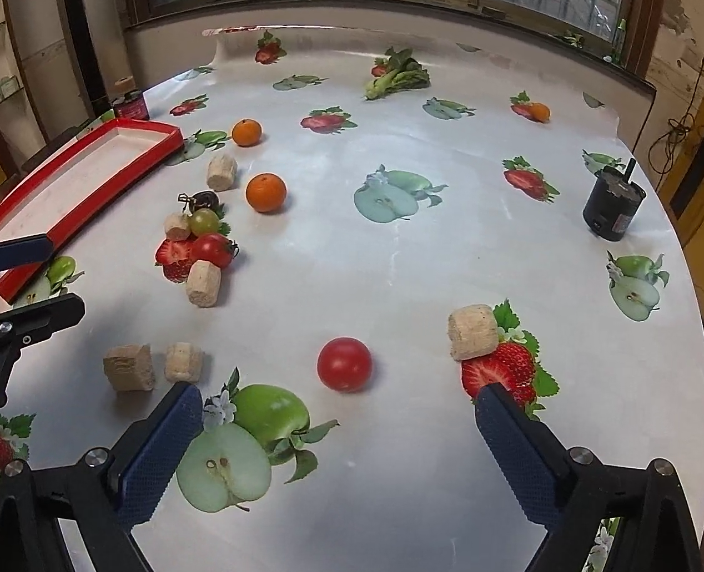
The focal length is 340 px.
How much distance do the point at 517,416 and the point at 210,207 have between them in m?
0.285

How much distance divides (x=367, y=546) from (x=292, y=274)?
19.4 cm

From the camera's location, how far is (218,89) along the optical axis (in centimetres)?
52.4

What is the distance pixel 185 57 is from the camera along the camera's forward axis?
1.480m

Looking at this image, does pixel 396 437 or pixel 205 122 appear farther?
pixel 205 122

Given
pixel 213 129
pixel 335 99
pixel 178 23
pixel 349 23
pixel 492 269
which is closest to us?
pixel 492 269

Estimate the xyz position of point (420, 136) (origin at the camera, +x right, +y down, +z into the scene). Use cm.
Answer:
(8.8, -18.9, 39.9)

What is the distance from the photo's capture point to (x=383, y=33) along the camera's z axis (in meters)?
0.517

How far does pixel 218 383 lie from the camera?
0.657 feet

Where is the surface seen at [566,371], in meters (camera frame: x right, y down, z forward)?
(0.157, 0.062, 0.208)

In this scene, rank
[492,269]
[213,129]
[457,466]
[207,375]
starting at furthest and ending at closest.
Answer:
[213,129] → [492,269] → [207,375] → [457,466]

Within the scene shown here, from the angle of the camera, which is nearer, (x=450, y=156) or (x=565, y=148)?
(x=450, y=156)

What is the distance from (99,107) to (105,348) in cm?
211.4

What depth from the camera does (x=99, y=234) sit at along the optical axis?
283mm

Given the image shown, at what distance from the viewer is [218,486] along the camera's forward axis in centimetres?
16.0

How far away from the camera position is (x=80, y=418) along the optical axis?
0.171 m

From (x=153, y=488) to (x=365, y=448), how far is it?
0.134 meters

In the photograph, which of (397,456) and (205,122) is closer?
(397,456)

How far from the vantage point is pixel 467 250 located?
0.279m

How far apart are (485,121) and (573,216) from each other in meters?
0.218

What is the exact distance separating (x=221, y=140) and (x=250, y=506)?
0.407 meters

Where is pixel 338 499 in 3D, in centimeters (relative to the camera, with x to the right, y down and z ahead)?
(-0.6, 11.7, 16.1)

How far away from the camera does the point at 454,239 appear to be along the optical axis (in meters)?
0.285
